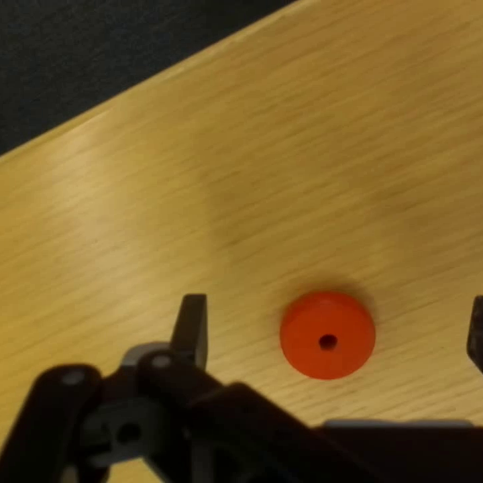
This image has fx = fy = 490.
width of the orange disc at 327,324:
4 cm.
